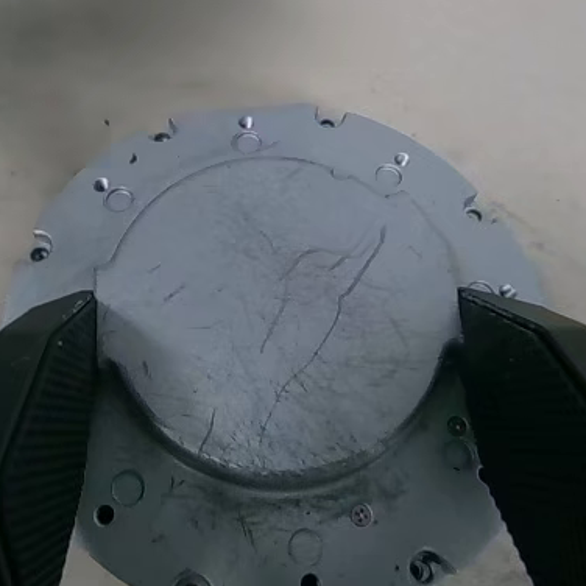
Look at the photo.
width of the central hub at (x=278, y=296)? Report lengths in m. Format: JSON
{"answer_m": 0.053}

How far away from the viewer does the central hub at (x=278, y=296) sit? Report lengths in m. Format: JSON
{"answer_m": 0.097}

